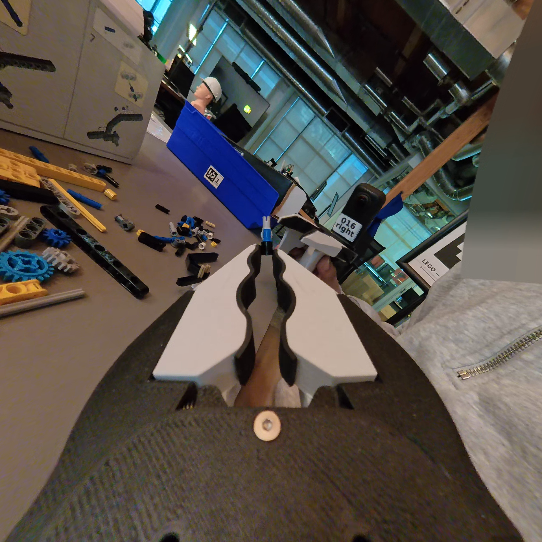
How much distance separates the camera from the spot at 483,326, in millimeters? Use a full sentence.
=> The depth of the spot at 483,326 is 202 mm.
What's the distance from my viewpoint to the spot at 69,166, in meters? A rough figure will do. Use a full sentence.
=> Relative to the camera, the spot at 69,166 sits at a depth of 0.20 m.
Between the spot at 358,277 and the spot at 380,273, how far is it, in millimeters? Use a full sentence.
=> distance from the spot at 380,273 to the spot at 358,277 is roughly 753 mm
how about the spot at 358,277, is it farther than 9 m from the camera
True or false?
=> false
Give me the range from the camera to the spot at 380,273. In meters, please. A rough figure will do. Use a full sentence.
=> The estimated depth of the spot at 380,273 from the camera is 4.90 m.
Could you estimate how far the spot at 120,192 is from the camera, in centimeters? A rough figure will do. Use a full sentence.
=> Looking through the camera, the spot at 120,192 is about 24 cm away.
